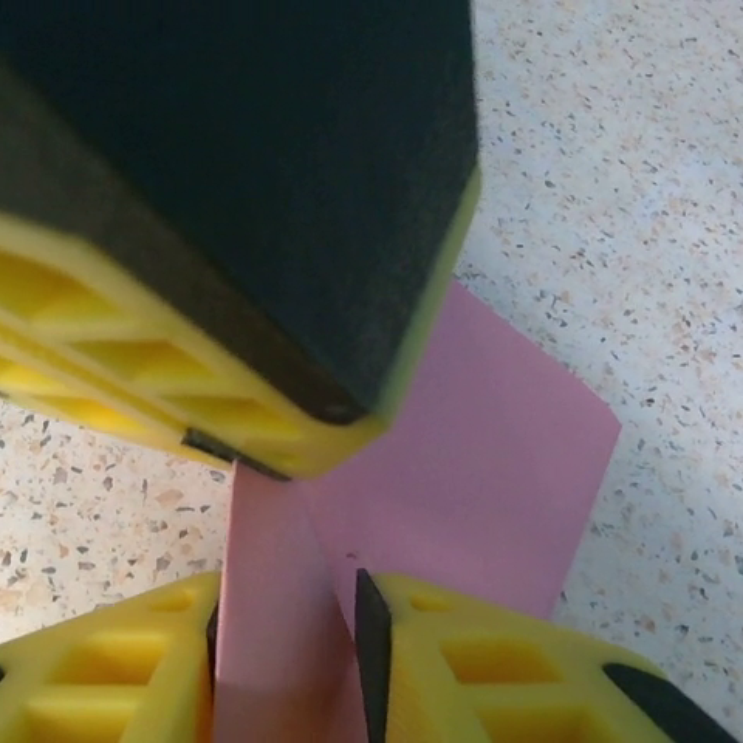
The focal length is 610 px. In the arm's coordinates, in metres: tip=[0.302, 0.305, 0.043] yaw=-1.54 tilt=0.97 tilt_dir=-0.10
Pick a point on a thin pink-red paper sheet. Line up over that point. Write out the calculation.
Thin pink-red paper sheet: at (471, 499)
Where the gripper would land: (267, 626)
Error right in the image ~ 0.046 m
Error up in the image ~ 0.028 m
Image right, in the arm's axes = (cos(yaw), sin(yaw)) = (cos(-1.54), sin(-1.54)) = (0.031, -1.000)
Image up, in the arm's axes = (-sin(yaw), cos(yaw)) = (1.000, 0.031)
Move = error right * image right + error up * image up = 0.046 * (0.031, -1.000) + 0.028 * (1.000, 0.031) = (0.029, -0.045) m
Target = tip + move = (0.302, 0.305) + (0.029, -0.045) = (0.331, 0.260) m
Distance to move = sqrt(0.029**2 + (-0.045)**2) = 0.054 m
Lined up already (within 0.02 m)? 0.054 >= 0.02, so no
